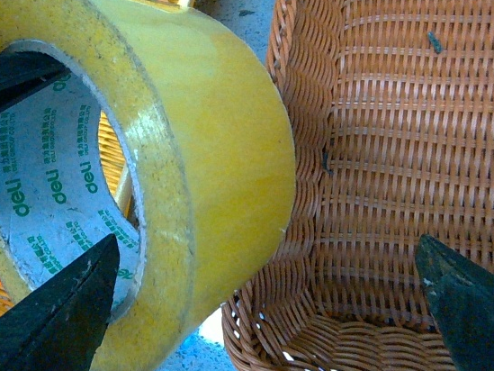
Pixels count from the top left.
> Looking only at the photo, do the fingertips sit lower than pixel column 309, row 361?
No.
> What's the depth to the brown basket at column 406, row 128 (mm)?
It's about 223 mm away.
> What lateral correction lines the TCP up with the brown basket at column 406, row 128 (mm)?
101 mm to the right, roughly.
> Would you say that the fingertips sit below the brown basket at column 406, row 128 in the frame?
Yes.
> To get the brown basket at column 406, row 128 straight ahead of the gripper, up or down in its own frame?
Move down.
